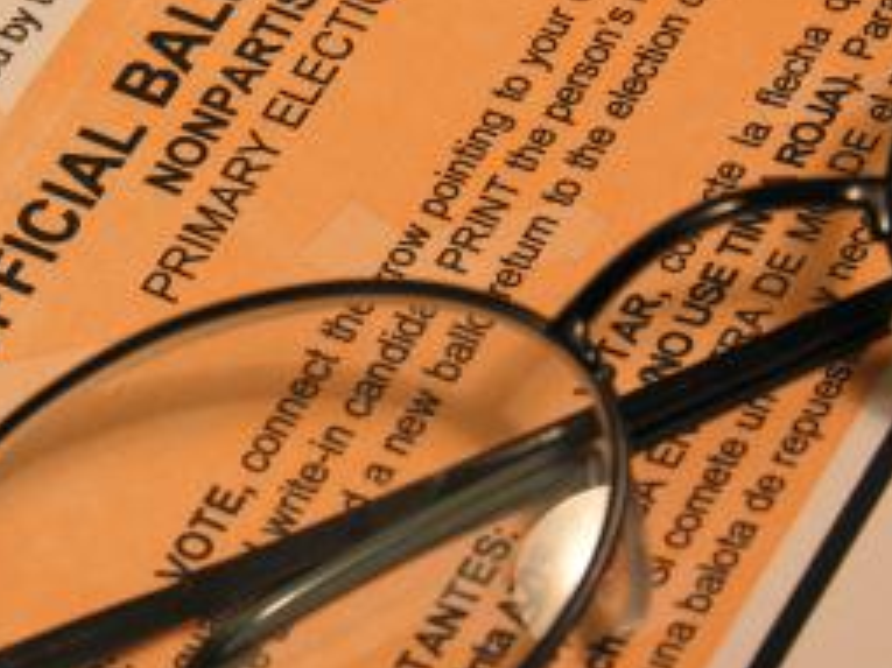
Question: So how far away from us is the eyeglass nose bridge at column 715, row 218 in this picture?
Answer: 22.1 cm

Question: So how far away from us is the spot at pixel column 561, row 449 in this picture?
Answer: 22.0 cm

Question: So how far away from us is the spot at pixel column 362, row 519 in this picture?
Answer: 22.0 cm

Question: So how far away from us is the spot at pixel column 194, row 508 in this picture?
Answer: 22.2 cm

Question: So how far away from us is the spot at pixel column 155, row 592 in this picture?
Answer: 21.9 cm

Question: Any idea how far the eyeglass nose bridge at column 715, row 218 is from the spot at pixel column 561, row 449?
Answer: 1.6 cm

